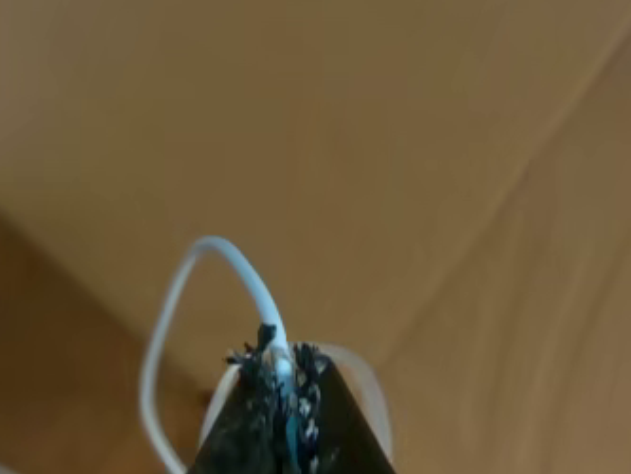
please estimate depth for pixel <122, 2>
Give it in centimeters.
36.0 centimeters
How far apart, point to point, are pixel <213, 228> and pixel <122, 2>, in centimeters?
15.3 centimeters
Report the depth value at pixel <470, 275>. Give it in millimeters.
333 millimeters
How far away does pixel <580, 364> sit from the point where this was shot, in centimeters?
32.5 centimeters
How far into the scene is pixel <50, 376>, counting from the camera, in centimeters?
46.8 centimeters
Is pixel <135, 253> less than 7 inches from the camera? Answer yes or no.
No
